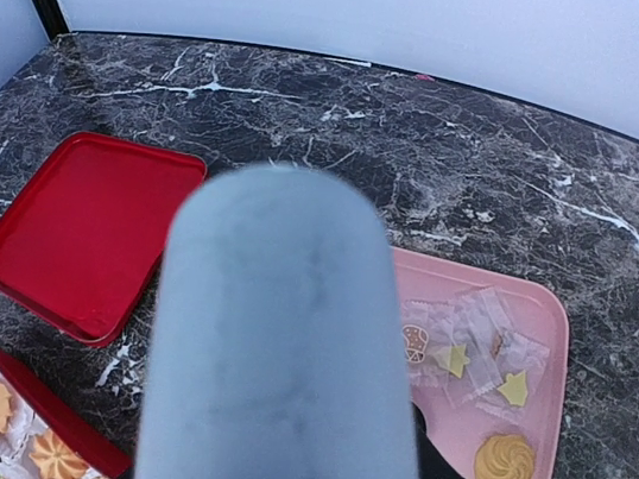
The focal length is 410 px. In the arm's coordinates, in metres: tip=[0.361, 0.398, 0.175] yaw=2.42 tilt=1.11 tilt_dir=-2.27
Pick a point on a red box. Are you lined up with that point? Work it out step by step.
Red box: pixel (55, 417)
Spot straight below the gripper: (302, 445)
Gap right in the picture ≈ -0.145 m
Gap up in the picture ≈ -0.001 m
Picture right, in the arm's axes = (cos(yaw), sin(yaw)) = (cos(2.42), sin(2.42)) = (-0.751, 0.661)
Picture up, in the arm's axes = (-sin(yaw), cos(yaw)) = (-0.661, -0.751)
Move = gap right * picture right + gap up * picture up = -0.145 * (-0.751, 0.661) + (-0.001) * (-0.661, -0.751) = (0.110, -0.095) m
Goal = tip + move = (0.361, 0.398) + (0.110, -0.095) = (0.471, 0.303) m
Distance to move = sqrt(0.110^2 + (-0.095)^2) = 0.145 m
Lined up (within 0.02 m)? 0.145 >= 0.02, so no
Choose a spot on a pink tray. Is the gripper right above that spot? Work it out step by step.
Pink tray: pixel (426, 278)
Spot straight below the gripper: (302, 445)
Gap right in the picture ≈ 0.091 m
Gap up in the picture ≈ 0.110 m
Picture right, in the arm's axes = (cos(yaw), sin(yaw)) = (cos(2.42), sin(2.42)) = (-0.751, 0.661)
Picture up, in the arm's axes = (-sin(yaw), cos(yaw)) = (-0.661, -0.751)
Move = gap right * picture right + gap up * picture up = 0.091 * (-0.751, 0.661) + 0.110 * (-0.661, -0.751) = (-0.141, -0.022) m
Goal = tip + move = (0.361, 0.398) + (-0.141, -0.022) = (0.220, 0.376) m
Distance to move = sqrt((-0.141)^2 + (-0.022)^2) = 0.143 m
Lined up (within 0.02 m)? 0.143 >= 0.02, so no
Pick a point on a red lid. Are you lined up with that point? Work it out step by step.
Red lid: pixel (74, 251)
Spot straight below the gripper: (302, 445)
Gap right in the picture ≈ -0.191 m
Gap up in the picture ≈ 0.142 m
Picture right, in the arm's axes = (cos(yaw), sin(yaw)) = (cos(2.42), sin(2.42)) = (-0.751, 0.661)
Picture up, in the arm's axes = (-sin(yaw), cos(yaw)) = (-0.661, -0.751)
Move = gap right * picture right + gap up * picture up = -0.191 * (-0.751, 0.661) + 0.142 * (-0.661, -0.751) = (0.050, -0.233) m
Goal = tip + move = (0.361, 0.398) + (0.050, -0.233) = (0.411, 0.165) m
Distance to move = sqrt(0.050^2 + (-0.233)^2) = 0.238 m
Lined up (within 0.02 m)? 0.238 >= 0.02, so no
